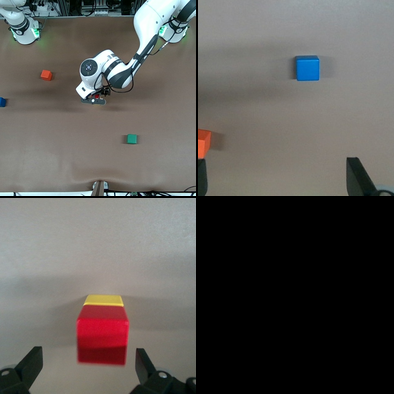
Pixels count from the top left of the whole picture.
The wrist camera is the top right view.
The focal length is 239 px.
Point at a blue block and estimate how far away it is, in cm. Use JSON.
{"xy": [307, 67], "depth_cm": 52.1}
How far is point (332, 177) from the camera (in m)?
0.643
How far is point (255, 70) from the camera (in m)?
0.570
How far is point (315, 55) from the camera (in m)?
0.561
